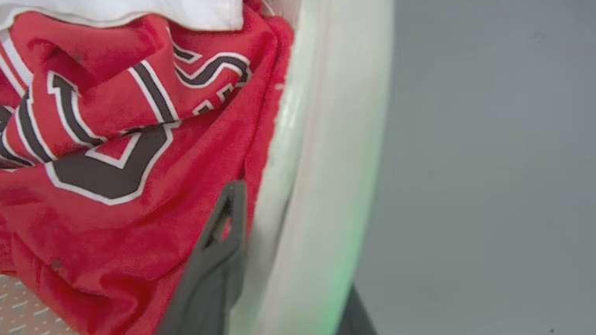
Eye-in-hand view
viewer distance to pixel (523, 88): 23.8cm
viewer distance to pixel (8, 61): 18.0cm
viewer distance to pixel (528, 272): 23.9cm
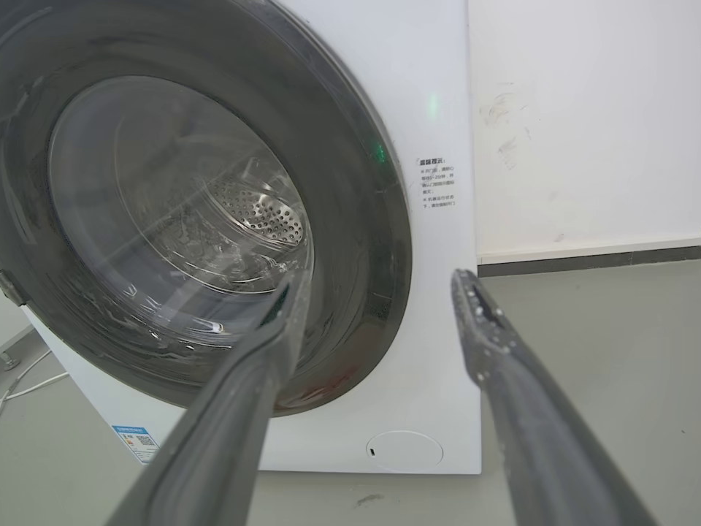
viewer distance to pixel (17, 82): 32.3cm
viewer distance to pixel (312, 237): 34.9cm
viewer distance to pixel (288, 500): 60.2cm
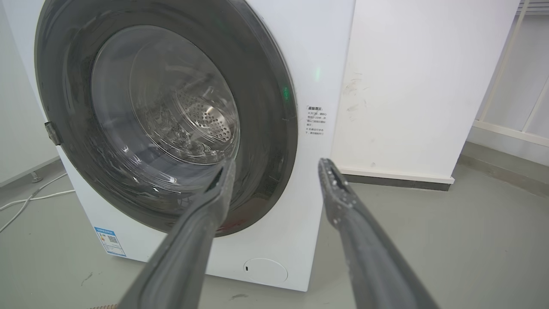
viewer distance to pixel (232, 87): 31.3cm
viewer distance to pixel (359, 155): 98.5cm
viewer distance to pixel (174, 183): 44.5cm
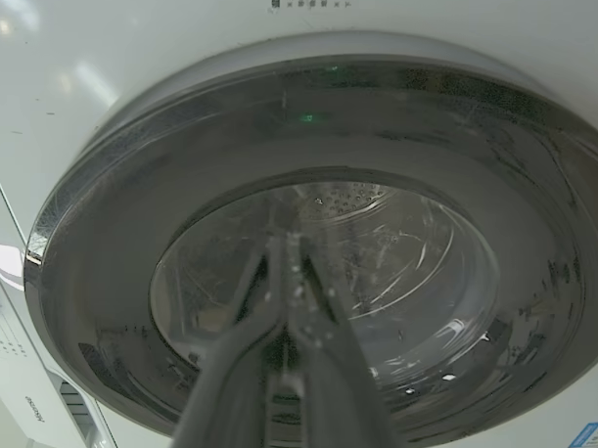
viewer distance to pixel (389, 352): 52.5cm
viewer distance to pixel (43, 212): 31.0cm
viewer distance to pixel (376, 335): 52.5cm
